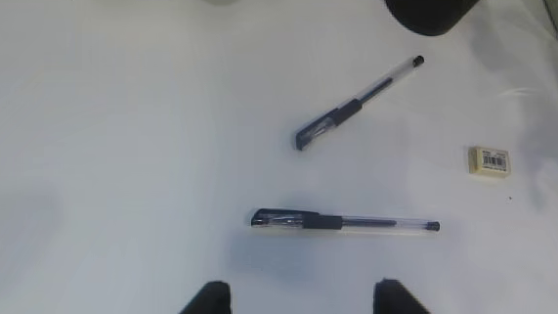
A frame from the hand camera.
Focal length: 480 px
The eraser width? Around 0.024 m, I'd say.
What length does the eraser have? 0.035 m end to end.
